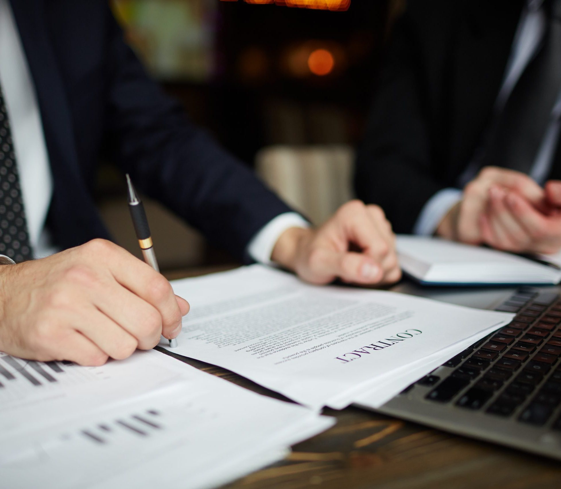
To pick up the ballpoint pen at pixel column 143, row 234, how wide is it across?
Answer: 0.010 m.
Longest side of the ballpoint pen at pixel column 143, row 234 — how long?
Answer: 0.133 m.
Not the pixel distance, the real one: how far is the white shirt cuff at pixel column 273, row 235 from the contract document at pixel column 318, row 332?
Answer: 0.263 m.
